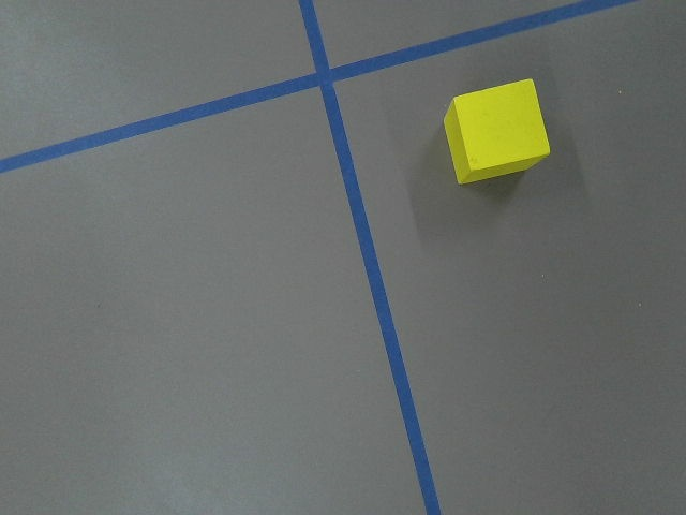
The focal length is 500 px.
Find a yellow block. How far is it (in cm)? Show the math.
Location: (494, 123)
Edges: (448, 143), (543, 120)
Apparent size = √((543 - 448)² + (143 - 120)²) = 98 px
Physical size ≈ 6.2 cm
Distance from the camera = focal length × physical size / apparent size = 500 × 6.2 / 98 = 31.6 cm
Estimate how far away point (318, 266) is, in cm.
36.8
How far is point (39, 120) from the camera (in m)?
0.382
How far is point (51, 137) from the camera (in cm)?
38.1
